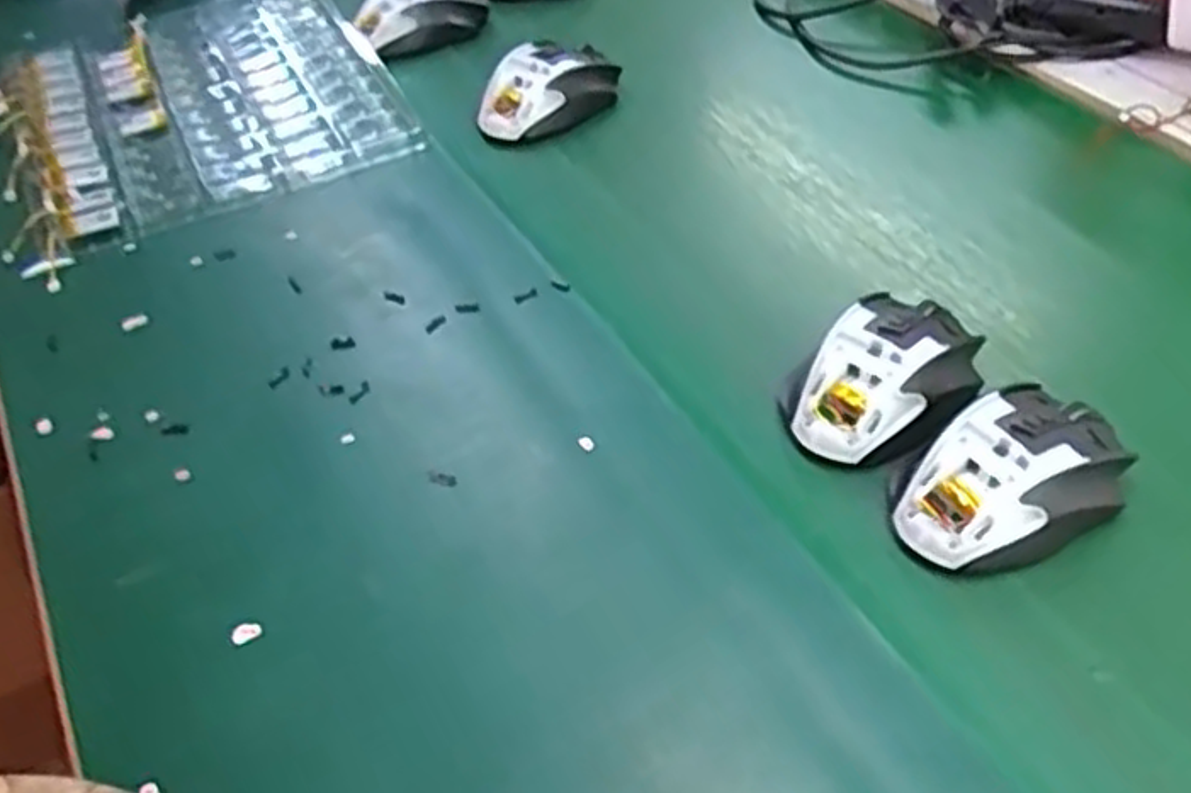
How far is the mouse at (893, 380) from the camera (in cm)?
53.2
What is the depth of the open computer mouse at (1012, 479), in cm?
48.2
